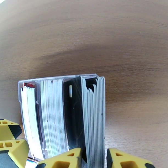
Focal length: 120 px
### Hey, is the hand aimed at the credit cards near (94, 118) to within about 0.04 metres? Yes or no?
Yes

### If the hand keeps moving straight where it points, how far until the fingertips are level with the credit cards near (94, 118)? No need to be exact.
Something like 1 centimetre.

